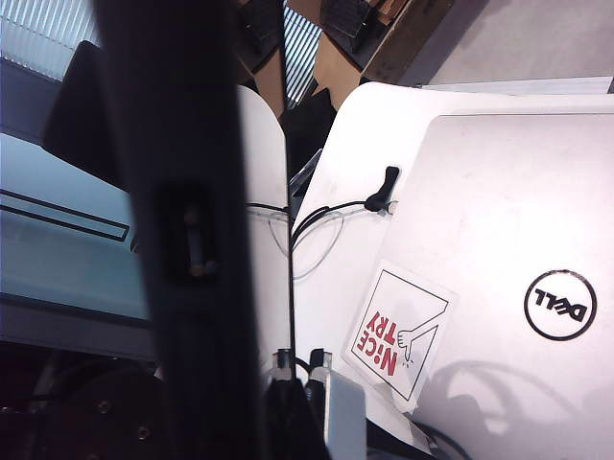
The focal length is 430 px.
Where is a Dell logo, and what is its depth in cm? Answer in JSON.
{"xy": [563, 292], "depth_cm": 24.4}
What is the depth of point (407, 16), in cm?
148.5
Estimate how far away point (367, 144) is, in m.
0.485
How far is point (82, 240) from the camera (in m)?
3.271
